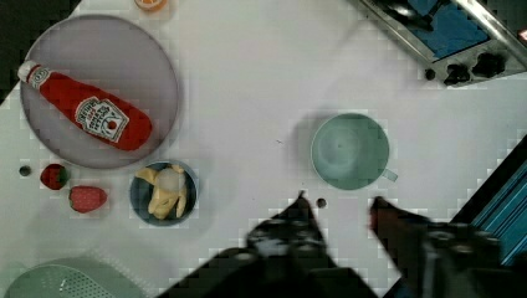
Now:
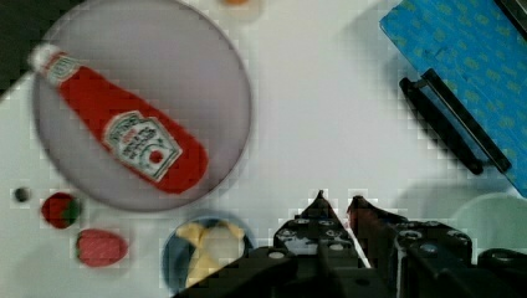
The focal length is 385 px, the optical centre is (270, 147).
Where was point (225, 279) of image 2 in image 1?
on the gripper
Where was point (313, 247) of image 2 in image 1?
on the gripper
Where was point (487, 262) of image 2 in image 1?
on the gripper
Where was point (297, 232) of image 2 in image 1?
on the gripper
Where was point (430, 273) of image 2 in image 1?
on the gripper
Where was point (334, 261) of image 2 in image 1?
on the gripper
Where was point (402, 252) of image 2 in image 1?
on the gripper
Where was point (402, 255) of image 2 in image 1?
on the gripper
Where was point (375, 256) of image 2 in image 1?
on the gripper
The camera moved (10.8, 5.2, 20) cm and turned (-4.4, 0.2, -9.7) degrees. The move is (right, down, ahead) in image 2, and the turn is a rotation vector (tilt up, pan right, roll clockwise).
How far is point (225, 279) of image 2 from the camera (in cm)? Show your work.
In image 1: it moves with the camera, so can't triangulate
Estimated depth ~ 9.4 cm
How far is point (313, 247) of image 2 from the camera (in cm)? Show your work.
In image 1: it moves with the camera, so can't triangulate
Estimated depth ~ 11.3 cm
